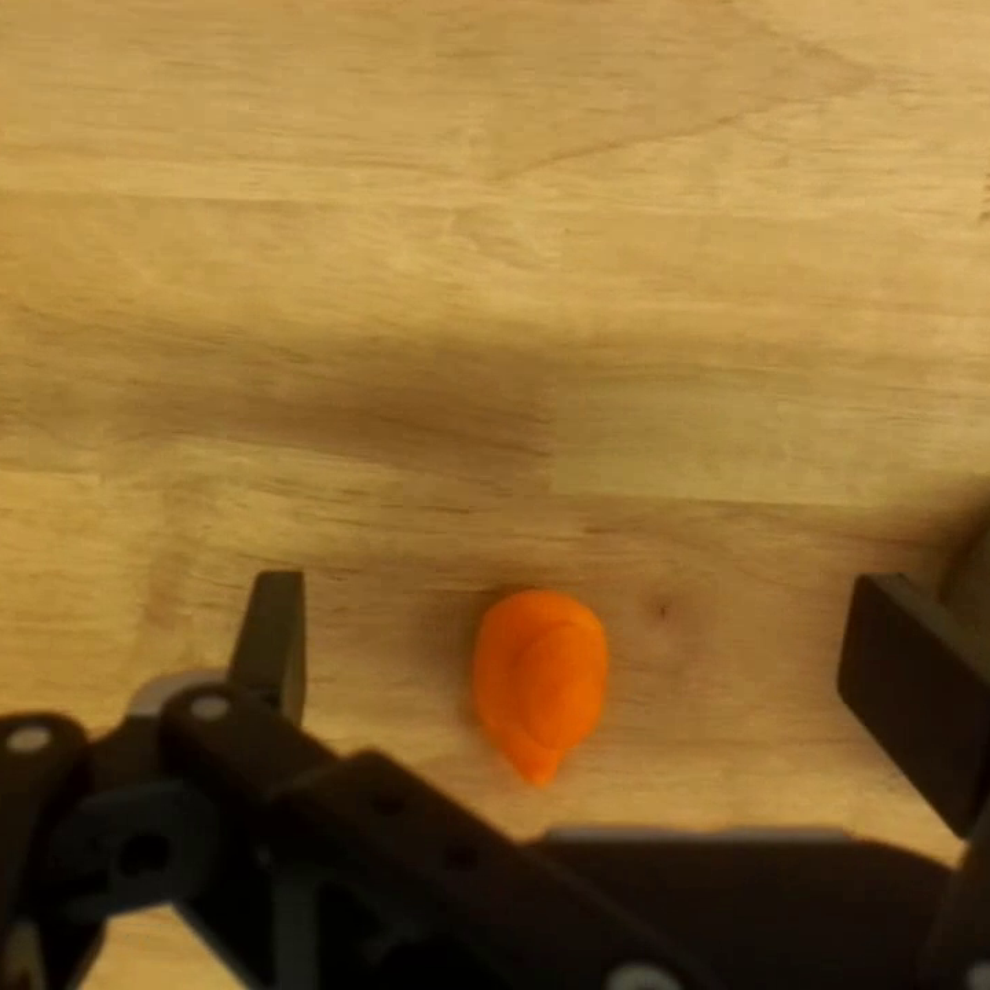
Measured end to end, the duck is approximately 53 millimetres.
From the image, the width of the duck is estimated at 37 millimetres.
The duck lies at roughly 266 millimetres from the camera.
